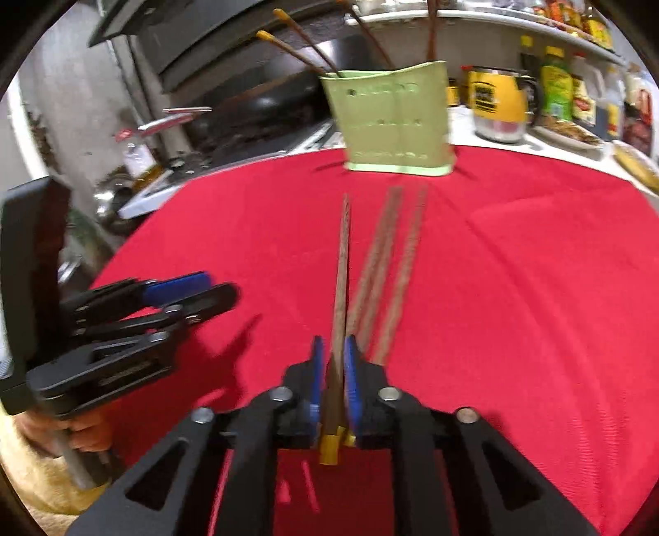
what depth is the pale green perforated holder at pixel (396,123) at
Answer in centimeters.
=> Looks like 23.4 centimeters.
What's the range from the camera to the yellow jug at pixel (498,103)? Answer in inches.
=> Estimated at 9.8 inches.
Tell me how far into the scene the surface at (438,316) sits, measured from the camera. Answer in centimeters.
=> Its depth is about 14.6 centimeters.
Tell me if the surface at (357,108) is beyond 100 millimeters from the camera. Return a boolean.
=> true
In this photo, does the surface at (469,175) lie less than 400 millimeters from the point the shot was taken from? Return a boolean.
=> true
